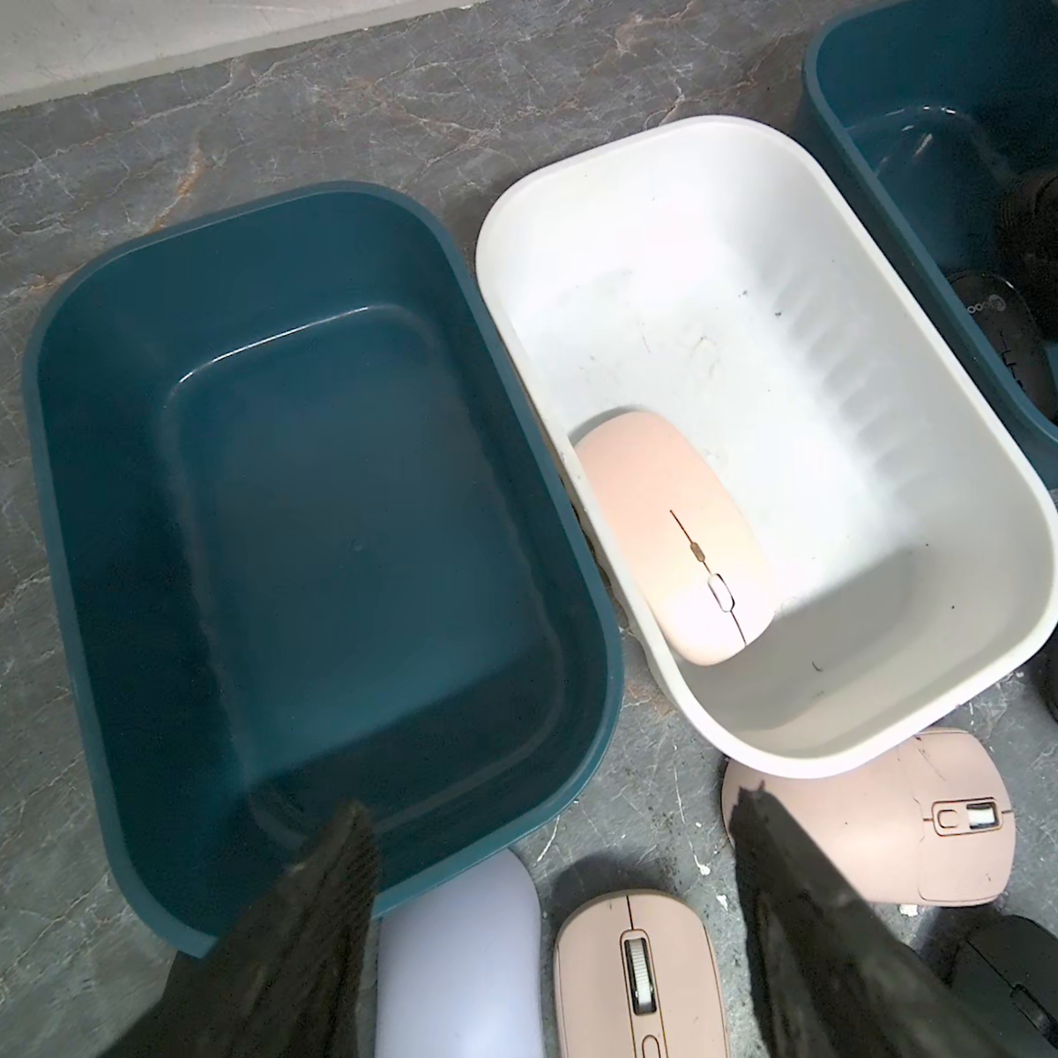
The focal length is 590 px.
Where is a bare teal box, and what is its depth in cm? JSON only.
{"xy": [226, 229], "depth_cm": 24.1}
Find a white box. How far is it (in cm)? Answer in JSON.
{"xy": [628, 157], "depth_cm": 26.4}
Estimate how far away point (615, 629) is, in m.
0.195
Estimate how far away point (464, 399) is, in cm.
28.3
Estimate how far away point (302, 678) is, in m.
0.246
